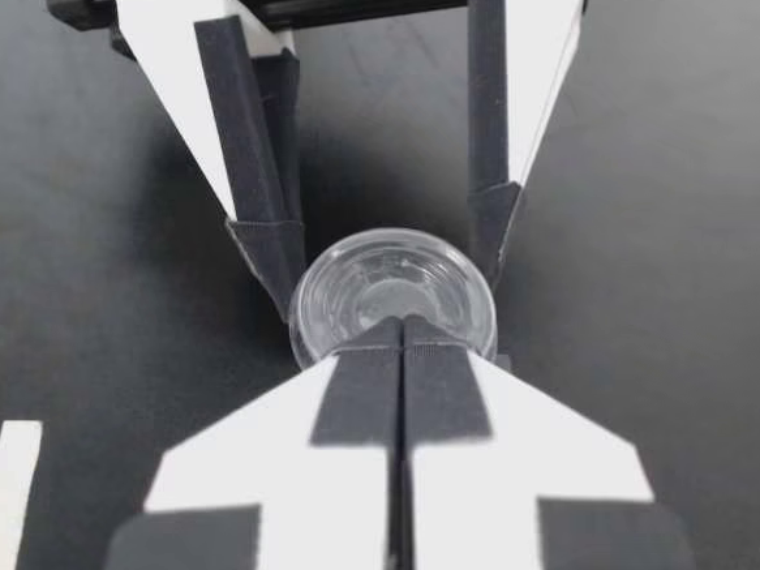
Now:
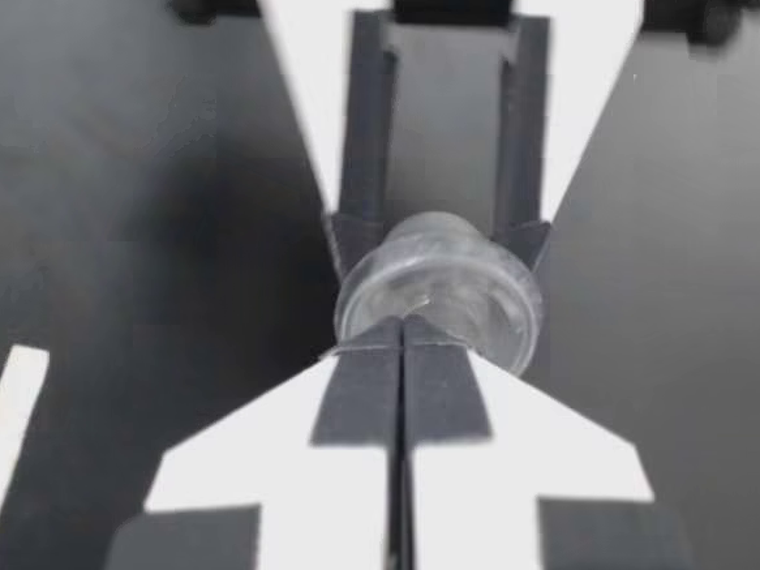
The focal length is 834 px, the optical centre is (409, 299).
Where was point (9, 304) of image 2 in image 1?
out of view
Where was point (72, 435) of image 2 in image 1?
[75, 505]
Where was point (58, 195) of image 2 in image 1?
[28, 256]
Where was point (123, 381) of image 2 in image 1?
[121, 438]
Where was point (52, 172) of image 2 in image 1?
[20, 235]
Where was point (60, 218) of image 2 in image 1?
[34, 280]
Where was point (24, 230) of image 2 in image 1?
out of view
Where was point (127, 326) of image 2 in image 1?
[117, 379]
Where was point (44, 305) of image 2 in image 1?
[29, 374]
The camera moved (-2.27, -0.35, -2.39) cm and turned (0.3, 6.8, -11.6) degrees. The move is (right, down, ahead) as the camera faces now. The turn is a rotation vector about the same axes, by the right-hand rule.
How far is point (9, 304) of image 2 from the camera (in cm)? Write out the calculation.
In image 1: out of view, so can't triangulate
Depth ≈ 20.6 cm
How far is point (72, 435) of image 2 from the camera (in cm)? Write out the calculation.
In image 1: (75, 505)
Lens distortion: small
Corrected for the turn = (75, 505) rotated by (-0.3, -6.8, 11.6) degrees = (-84, 436)
Shift in x = -84 - 72 = -156 px
Pixels from centre = -84 - 409 = -493 px
Depth = (focal length × move right - pixels from centre × move ahead) / shift = (834 × (-2.27) - (-493) × (-2.39)) / (-156) = (-1893.18 - 1178.27) / (-156) = -3071.45 / (-156) = 19.7 cm
